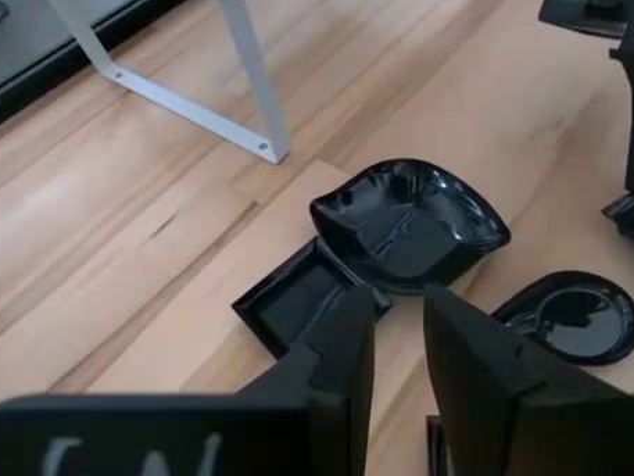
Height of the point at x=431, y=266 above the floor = 20 mm.
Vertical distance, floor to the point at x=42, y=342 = 0 mm.
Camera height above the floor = 236 mm.
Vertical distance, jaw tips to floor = 133 mm.
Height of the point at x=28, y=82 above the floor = 15 mm.
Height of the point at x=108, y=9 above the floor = 21 mm.
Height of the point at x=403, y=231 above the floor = 19 mm.
